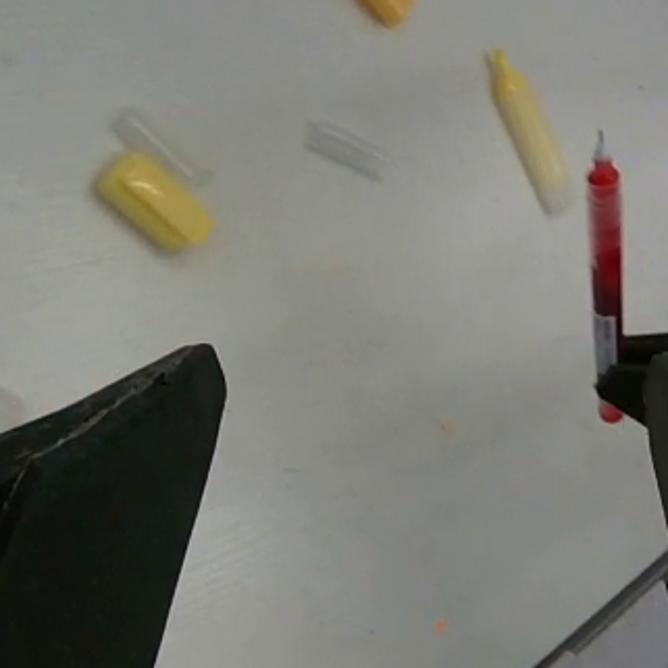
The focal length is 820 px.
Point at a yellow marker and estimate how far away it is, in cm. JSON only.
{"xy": [519, 103], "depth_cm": 48.2}
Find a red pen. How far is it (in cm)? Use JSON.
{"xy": [606, 180], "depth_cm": 22.0}
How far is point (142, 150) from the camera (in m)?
0.337
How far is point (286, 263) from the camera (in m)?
0.376
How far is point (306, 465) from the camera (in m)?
0.368
